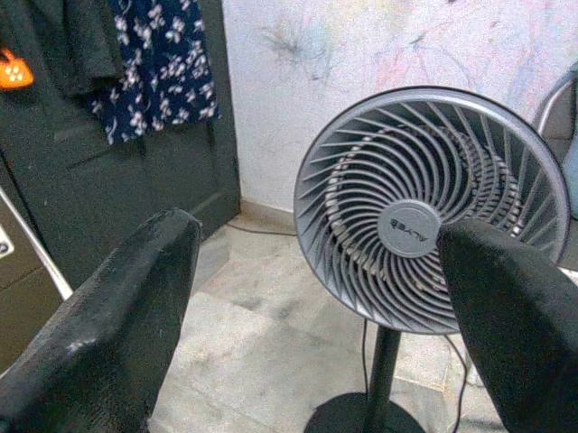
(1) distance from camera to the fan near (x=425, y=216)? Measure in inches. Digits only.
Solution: 14.0
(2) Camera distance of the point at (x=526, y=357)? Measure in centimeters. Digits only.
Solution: 6.6
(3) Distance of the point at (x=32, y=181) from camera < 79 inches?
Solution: yes
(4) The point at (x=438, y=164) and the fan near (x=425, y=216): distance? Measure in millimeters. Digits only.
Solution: 51
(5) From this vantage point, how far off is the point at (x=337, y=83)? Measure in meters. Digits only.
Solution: 1.135
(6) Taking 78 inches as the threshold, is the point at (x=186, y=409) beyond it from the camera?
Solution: no
